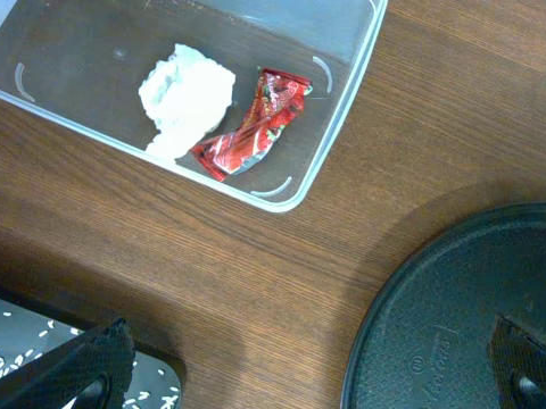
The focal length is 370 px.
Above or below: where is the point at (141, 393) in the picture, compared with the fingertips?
In the picture, the point at (141, 393) is below the fingertips.
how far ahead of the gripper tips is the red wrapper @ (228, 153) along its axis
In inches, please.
That'd be 8.4 inches.
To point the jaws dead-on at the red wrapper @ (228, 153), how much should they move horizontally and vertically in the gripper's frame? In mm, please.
The gripper should go 69 millimetres left and 21 millimetres down.
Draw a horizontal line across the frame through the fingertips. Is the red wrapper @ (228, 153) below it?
No.
